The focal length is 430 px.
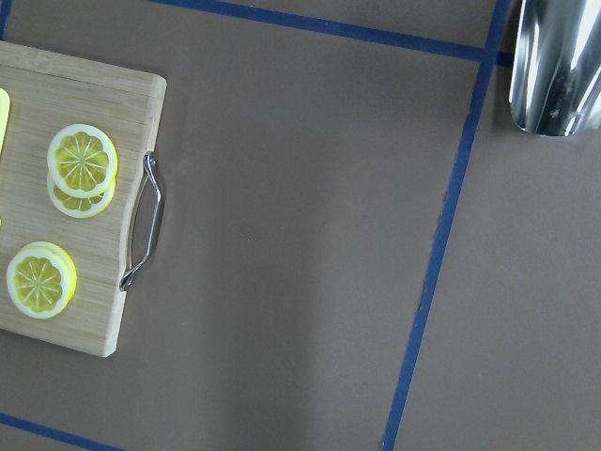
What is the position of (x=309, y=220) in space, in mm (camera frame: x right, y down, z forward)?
(6, -3, 355)

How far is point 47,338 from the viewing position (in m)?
0.374

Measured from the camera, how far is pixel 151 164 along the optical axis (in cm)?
35.8

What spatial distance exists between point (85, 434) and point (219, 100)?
0.322 meters

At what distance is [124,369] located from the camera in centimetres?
38.4

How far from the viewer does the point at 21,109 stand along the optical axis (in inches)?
14.11

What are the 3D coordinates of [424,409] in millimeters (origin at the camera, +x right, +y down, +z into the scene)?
(101, 152, 356)

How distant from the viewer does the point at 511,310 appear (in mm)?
342

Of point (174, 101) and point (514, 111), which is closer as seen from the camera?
point (514, 111)

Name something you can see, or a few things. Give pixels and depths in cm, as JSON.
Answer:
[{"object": "metal scoop", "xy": [555, 60], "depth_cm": 30.4}]

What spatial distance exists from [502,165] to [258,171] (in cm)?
19.1

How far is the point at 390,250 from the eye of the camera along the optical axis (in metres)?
0.349

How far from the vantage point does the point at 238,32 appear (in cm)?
34.9

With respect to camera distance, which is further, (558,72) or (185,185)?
(185,185)

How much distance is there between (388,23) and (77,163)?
26.9 cm

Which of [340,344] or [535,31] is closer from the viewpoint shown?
[535,31]

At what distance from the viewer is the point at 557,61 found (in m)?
0.304

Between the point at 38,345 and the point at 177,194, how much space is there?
19.0cm
